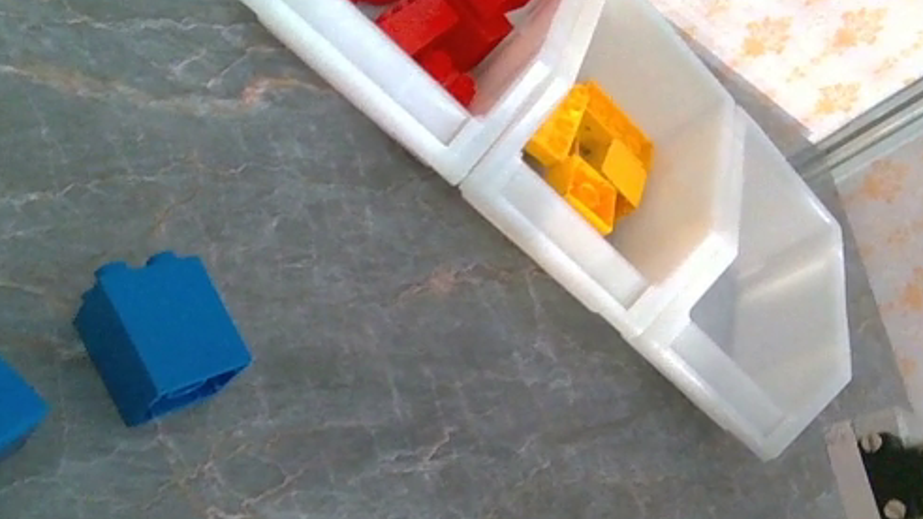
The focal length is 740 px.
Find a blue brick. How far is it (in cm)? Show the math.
Pixel: (158, 333)
Edges: (94, 363), (219, 299)
Apparent size = sqrt((219 - 94)^2 + (363 - 299)^2) = 140 px
True size ≈ 4.3 cm
Distance = focal length * true size / apparent size = 740 * 4.3 / 140 = 22.7 cm
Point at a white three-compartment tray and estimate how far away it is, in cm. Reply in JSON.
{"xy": [688, 277], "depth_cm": 37.3}
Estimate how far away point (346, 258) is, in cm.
31.2
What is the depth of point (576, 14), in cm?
35.9
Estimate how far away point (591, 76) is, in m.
0.459
